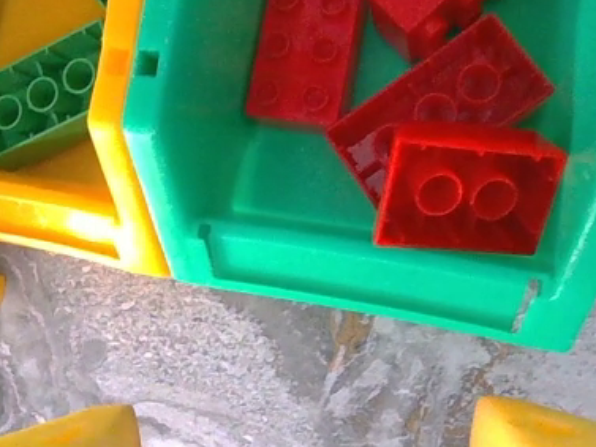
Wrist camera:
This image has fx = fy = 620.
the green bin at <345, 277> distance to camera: 179 millimetres
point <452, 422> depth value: 207 millimetres
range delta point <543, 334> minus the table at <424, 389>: -42 millimetres
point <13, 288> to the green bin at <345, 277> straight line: 148 millimetres
